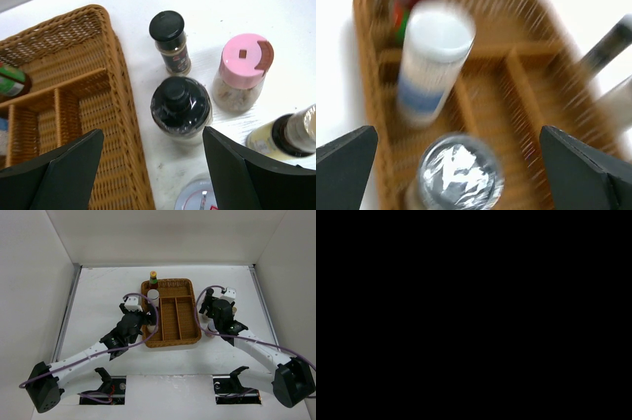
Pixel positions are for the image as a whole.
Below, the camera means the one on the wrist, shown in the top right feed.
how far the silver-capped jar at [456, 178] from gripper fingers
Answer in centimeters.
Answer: approx. 6.5 centimeters
